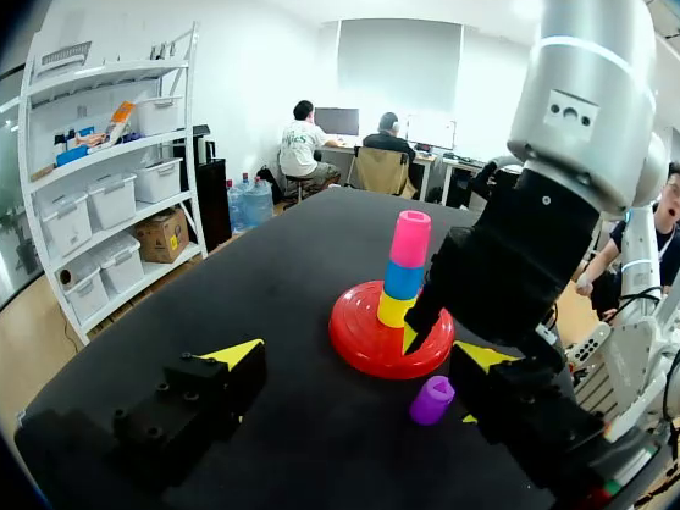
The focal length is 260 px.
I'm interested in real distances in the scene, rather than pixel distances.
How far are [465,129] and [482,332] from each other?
3.28m

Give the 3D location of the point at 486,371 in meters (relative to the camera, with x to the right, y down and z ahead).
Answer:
(0.048, 0.039, 0.069)

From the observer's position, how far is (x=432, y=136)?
2.69m

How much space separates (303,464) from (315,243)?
43.9 centimetres

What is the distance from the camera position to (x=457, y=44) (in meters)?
2.15

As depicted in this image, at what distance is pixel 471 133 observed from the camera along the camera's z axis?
2587mm

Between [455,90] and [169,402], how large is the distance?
347.7 centimetres

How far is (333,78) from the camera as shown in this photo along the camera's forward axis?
2.83m

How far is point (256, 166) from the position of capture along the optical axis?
2.52 metres

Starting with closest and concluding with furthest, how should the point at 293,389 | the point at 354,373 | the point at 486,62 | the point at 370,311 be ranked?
the point at 293,389, the point at 354,373, the point at 370,311, the point at 486,62

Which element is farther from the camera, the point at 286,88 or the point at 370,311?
the point at 286,88

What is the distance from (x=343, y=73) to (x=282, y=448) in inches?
142.87

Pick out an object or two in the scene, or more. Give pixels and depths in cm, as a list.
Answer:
- pink cylinder (409, 238): 26.2 cm

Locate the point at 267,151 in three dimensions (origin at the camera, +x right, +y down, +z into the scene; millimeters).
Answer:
(-808, -1129, 2604)

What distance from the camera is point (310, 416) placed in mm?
225

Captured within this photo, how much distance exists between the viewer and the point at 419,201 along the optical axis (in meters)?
0.87

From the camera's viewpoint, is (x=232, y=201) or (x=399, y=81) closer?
(x=232, y=201)

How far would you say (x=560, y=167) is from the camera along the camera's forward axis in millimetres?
89
